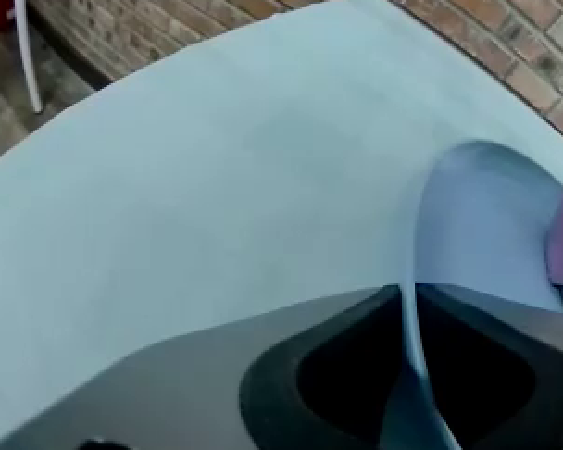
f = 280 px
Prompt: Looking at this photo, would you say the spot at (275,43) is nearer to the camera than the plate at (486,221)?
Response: No

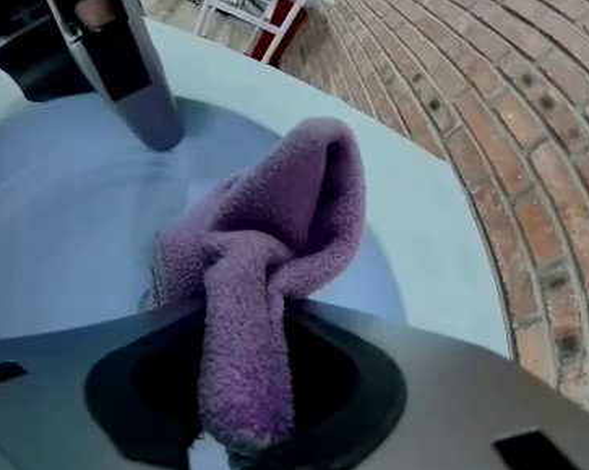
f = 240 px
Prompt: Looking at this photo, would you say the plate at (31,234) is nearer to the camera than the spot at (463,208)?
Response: Yes

